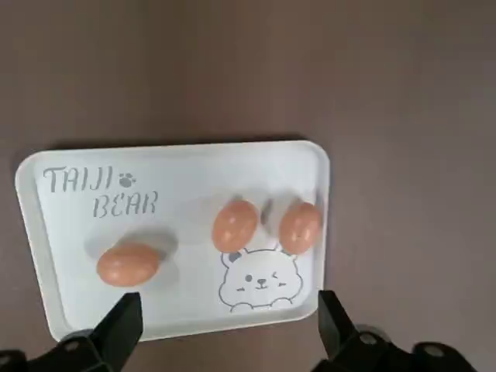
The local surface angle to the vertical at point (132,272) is 78 degrees.
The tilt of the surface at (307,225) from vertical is 78 degrees.
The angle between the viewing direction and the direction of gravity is 18 degrees.
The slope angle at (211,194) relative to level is 0 degrees.
